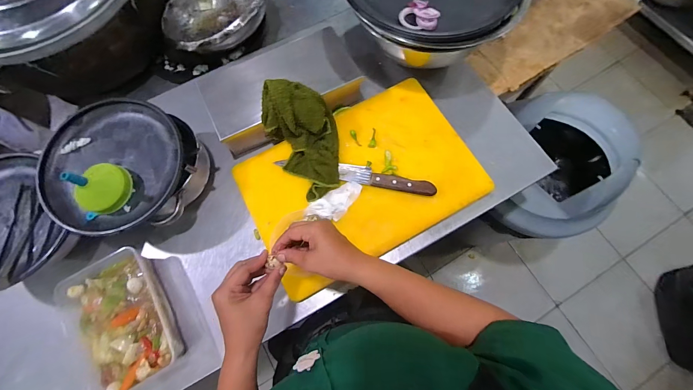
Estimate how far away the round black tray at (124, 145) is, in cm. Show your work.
Opposite edges: (38, 166), (184, 165)
True size ≈ 26.0 cm
Size in pixels = √((184 - 38)² + (166 - 165)²) = 146 px
Focal length ≈ 300 px
Distance from the camera = focal length · true size / size in pixels = 300 · 26.0 / 146 = 53.4 cm
